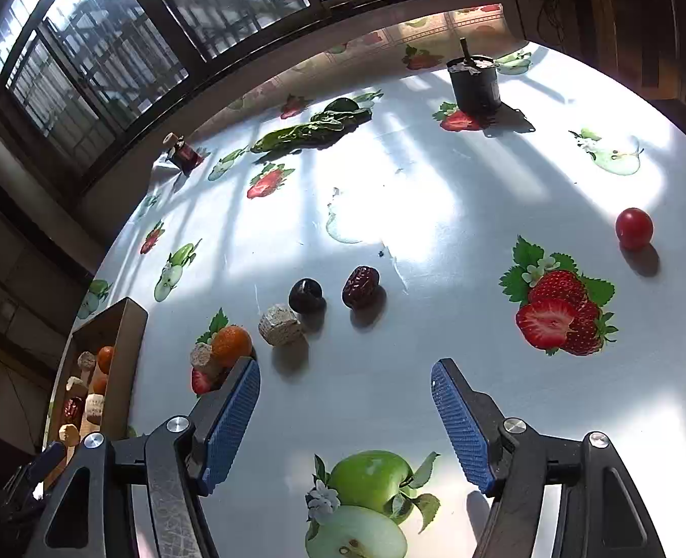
Determine the distance from the spot at x=240, y=371 to the spot at x=402, y=75. Use cm. Round it. Return JSON.
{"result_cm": 54}

From where the camera stands, is the spot at x=369, y=281 or the spot at x=438, y=60 closer? Return JSON.
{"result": "spot at x=369, y=281"}

As seen in the photo, which lies farther from the camera: the spot at x=251, y=289 or the spot at x=402, y=75? Return JSON.
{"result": "spot at x=402, y=75"}

Which of these is closer to the viewer: the spot at x=554, y=250 or the spot at x=240, y=371? Return JSON.
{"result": "spot at x=240, y=371"}

Quick one: depth of the spot at x=415, y=285? Use cm. Round it. Return JSON.
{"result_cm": 21}

how far between the spot at x=438, y=60 and the spot at x=251, y=289
Use cm. Round it. Return JSON.
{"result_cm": 50}

How far apart are the spot at x=369, y=281 and the spot at x=415, y=285 in real space, point to point? Use cm. Round it. Return JSON.
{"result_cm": 3}

